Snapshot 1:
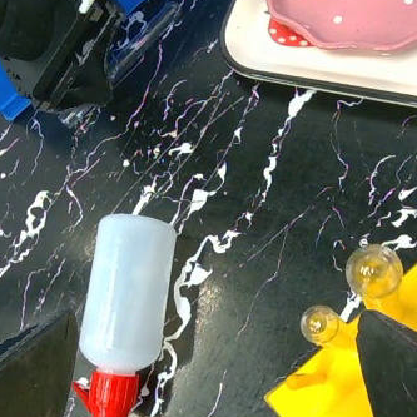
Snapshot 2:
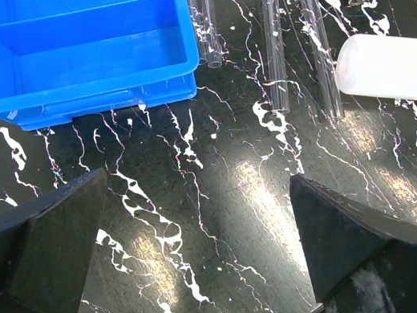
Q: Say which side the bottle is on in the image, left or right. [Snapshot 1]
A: left
